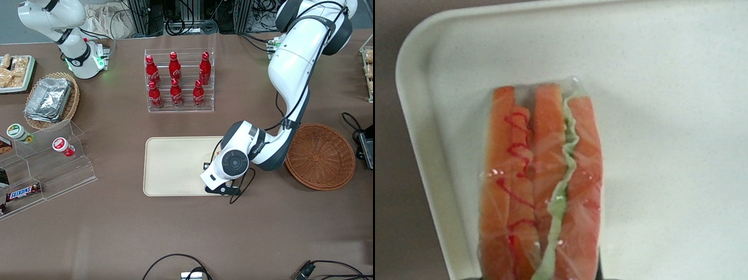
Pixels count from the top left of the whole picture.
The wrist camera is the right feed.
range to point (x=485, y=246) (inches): 5.2
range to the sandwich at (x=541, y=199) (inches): 5.6
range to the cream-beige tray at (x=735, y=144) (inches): 8.4
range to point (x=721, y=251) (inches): 9.5
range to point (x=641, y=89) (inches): 7.9
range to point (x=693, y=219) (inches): 9.1
